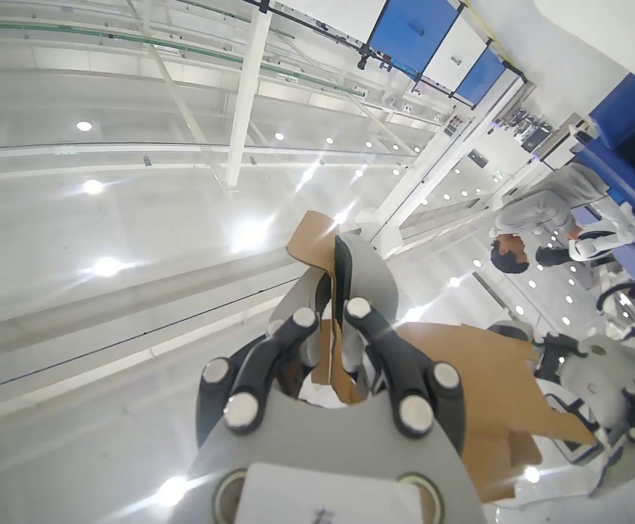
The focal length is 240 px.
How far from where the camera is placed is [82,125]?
371.7cm

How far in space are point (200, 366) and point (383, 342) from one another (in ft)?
16.916

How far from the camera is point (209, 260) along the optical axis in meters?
4.688

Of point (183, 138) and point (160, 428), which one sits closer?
point (160, 428)

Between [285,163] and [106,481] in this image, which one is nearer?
[106,481]

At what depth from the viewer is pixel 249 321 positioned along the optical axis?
4.896 meters

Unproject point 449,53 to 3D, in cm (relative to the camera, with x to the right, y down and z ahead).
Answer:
(193.8, -313.5, 372.9)

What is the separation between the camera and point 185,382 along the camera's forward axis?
3939mm

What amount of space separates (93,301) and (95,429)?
2005mm

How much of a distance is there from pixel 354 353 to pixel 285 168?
5975 mm

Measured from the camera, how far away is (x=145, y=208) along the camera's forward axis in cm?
414.7

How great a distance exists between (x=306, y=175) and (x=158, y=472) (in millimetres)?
6208

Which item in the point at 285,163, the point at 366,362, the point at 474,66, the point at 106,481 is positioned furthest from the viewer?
the point at 285,163

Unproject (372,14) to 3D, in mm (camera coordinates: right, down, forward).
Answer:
(514, -2806, 2732)

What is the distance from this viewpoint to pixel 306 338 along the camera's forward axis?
0.087 meters

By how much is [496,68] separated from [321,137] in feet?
12.401

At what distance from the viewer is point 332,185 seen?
6.123 metres

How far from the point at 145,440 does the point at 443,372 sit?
5.288 m

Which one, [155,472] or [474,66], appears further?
[474,66]

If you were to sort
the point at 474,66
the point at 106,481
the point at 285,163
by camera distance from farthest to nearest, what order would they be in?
the point at 285,163
the point at 474,66
the point at 106,481

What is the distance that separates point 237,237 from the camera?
16.378 ft

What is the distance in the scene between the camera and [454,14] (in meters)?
3.188

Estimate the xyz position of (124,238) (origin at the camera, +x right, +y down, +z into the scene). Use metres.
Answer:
(-3.598, -0.167, 3.942)
